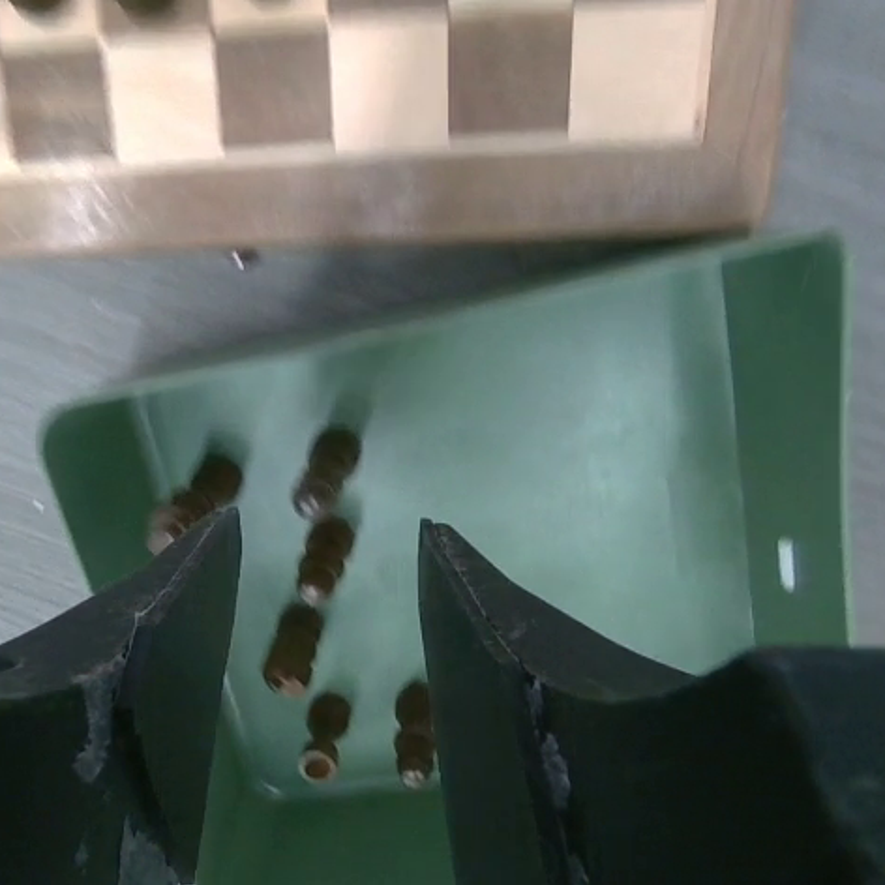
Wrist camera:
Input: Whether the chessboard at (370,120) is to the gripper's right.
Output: Yes.
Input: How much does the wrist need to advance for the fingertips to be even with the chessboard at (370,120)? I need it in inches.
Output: About 4 in.
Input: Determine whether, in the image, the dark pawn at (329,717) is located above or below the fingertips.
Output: Below.
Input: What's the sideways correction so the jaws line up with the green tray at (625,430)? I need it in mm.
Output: 93 mm to the right.
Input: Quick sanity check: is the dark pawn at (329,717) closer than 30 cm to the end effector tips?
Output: Yes.
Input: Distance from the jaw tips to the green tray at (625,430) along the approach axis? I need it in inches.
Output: About 3 in.
